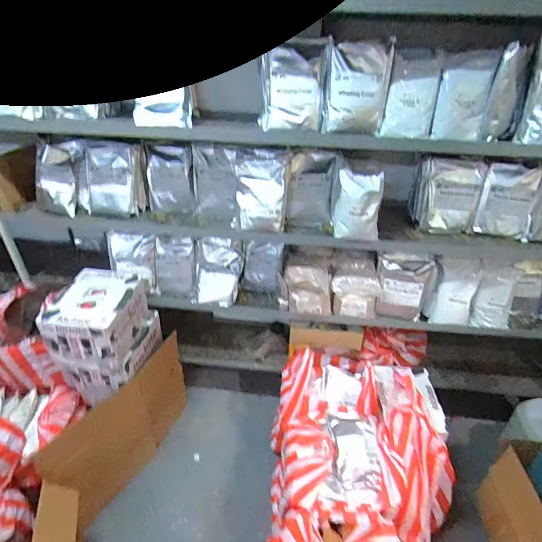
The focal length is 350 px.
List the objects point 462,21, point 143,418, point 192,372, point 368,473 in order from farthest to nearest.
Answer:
point 192,372, point 143,418, point 368,473, point 462,21

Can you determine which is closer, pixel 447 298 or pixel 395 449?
pixel 395 449

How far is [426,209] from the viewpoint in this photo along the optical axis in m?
1.35

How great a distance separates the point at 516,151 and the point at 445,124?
218 millimetres

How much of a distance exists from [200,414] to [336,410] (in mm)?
639

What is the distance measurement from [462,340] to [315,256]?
801 mm

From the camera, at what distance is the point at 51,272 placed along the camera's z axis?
1597 mm

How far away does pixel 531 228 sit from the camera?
1.28 metres

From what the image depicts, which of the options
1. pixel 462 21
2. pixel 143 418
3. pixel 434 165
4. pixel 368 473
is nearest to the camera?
pixel 462 21

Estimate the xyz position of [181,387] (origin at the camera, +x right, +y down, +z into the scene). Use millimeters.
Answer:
(-414, 538, 1613)

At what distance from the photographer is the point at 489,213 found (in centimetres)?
129.8

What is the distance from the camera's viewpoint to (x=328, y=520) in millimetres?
1080

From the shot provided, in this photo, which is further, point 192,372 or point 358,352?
point 192,372

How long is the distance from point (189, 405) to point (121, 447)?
326 mm

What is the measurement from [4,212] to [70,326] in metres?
0.60

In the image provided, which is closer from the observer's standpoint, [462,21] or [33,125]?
[462,21]

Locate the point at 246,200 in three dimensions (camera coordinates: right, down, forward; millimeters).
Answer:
(-89, -257, 1270)

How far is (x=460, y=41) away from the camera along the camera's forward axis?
982 millimetres

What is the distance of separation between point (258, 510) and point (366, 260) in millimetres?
1115

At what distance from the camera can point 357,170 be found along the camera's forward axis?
1.26m

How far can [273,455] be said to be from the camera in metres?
1.56

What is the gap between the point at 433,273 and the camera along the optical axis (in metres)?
1.35

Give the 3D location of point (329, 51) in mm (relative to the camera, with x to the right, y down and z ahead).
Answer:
(179, -671, 1067)
